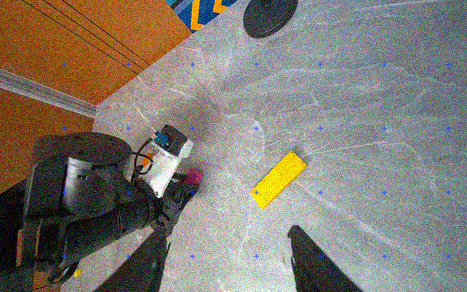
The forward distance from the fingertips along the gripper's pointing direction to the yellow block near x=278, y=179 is 134 millimetres.
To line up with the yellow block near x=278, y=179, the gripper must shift right.
